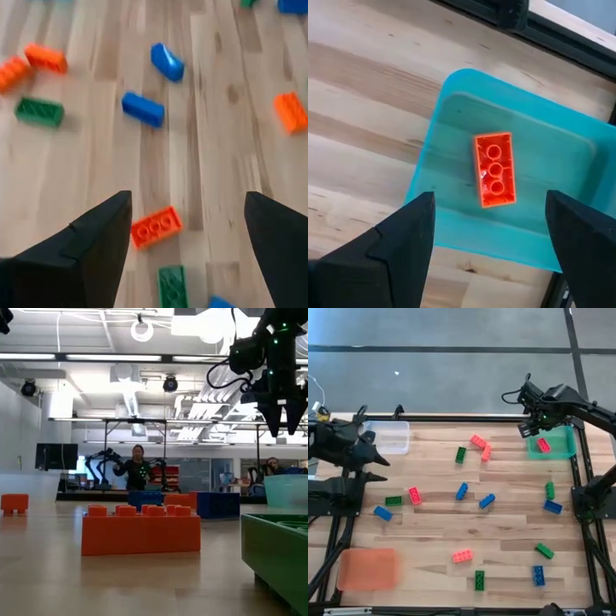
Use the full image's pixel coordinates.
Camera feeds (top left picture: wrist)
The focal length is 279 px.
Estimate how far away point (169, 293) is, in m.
0.318
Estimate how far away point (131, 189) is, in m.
0.390
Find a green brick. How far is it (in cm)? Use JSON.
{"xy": [171, 285], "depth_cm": 32.3}
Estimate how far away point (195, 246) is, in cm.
36.2
